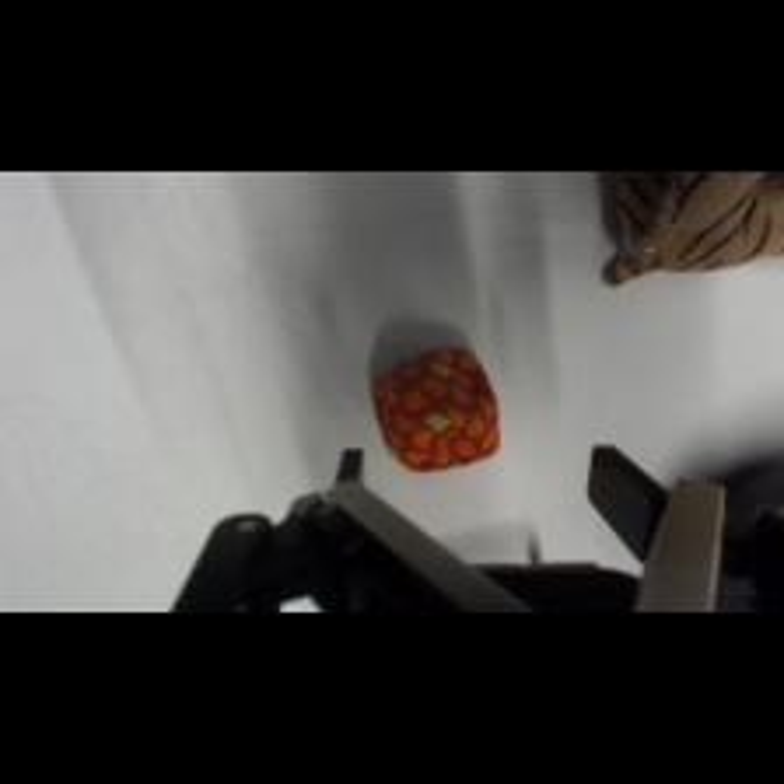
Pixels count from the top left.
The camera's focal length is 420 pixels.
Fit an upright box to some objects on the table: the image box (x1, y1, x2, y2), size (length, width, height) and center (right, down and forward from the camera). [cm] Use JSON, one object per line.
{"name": "orange patterned bean bag", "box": [374, 350, 500, 472], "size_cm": [5.8, 5.7, 5.3], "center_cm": [2.1, 0.7, 22.2]}

